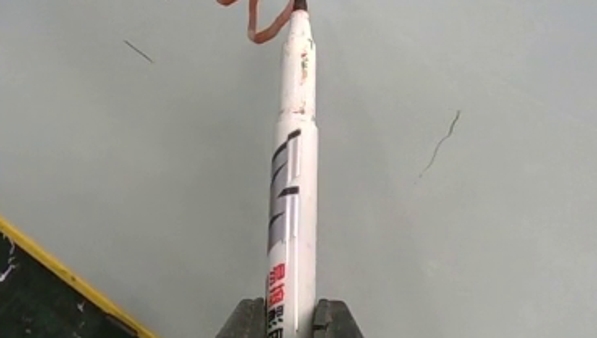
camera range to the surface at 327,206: 20 centimetres
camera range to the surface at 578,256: 17 centimetres
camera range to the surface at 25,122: 24 centimetres
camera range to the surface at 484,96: 17 centimetres
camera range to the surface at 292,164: 14 centimetres
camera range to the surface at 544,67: 16 centimetres
